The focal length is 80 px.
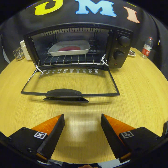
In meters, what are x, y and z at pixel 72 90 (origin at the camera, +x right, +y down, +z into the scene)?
(-0.025, 0.017, 0.162)

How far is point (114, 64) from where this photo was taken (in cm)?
24.0

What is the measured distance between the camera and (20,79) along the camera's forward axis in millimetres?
249

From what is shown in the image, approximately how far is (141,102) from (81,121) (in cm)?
19.3

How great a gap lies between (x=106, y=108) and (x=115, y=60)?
0.571 ft

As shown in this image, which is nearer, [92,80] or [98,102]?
[98,102]

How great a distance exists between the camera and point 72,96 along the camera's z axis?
0.155 metres

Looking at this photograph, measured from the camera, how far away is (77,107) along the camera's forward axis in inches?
7.11

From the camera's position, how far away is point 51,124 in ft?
0.311

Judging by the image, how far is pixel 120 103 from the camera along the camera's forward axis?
0.607ft

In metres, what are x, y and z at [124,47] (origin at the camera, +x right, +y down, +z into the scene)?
(0.126, -0.129, 0.182)

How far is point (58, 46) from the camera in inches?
11.47

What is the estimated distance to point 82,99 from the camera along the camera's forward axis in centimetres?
16.9

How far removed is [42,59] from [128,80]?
340mm

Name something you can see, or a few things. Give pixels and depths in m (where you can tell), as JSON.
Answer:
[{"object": "wooden table", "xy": [142, 93], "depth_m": 0.203}, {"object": "wire rack", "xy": [70, 59]}, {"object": "small dish", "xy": [131, 53], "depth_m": 0.412}]

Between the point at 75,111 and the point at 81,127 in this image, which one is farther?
the point at 75,111

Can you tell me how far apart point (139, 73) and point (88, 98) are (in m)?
0.295

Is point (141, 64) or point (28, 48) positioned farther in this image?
point (141, 64)
